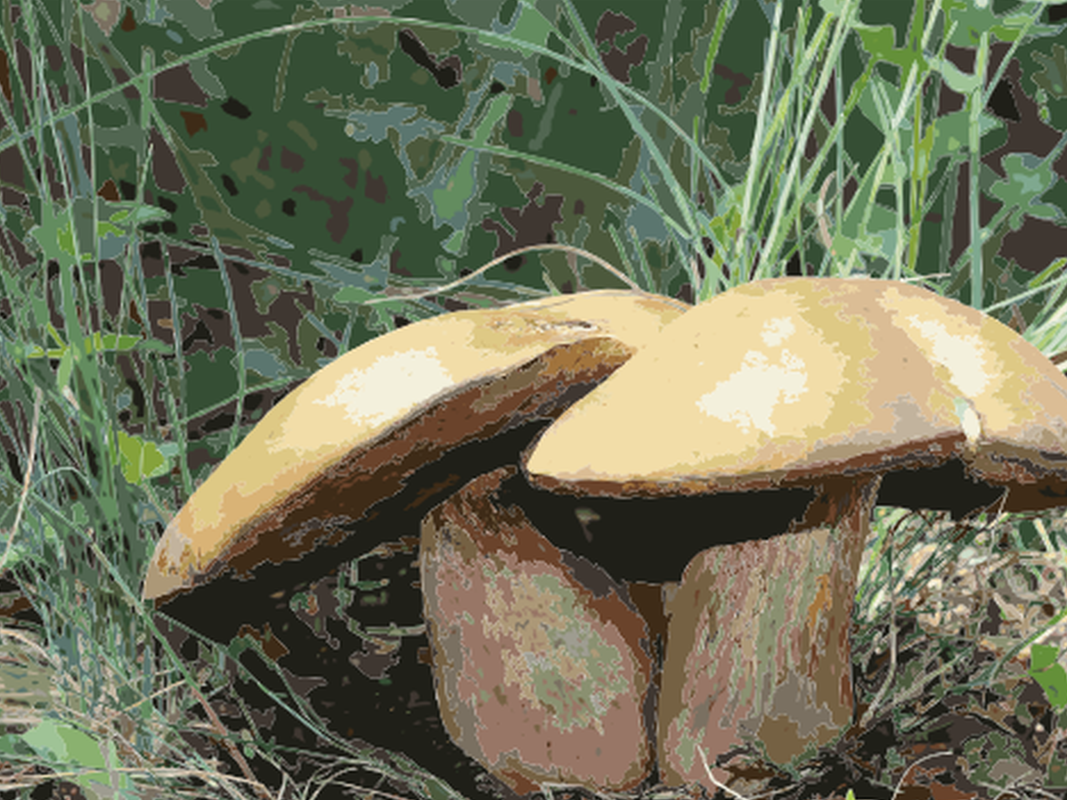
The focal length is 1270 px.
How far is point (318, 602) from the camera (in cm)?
38.0
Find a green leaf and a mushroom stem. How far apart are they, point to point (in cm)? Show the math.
Green leaf: at (96, 347), depth ≈ 32.7 cm
Mushroom stem: at (539, 643), depth ≈ 31.8 cm
Offset across the image ≈ 13.7 cm
Depth offset = 32.7 - 31.8 = 0.9 cm
Distance = √(offset across the image² + depth offset²) = √(13.7² + 0.9²) = 13.7 cm
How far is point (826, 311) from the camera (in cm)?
26.9
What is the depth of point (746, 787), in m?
0.310
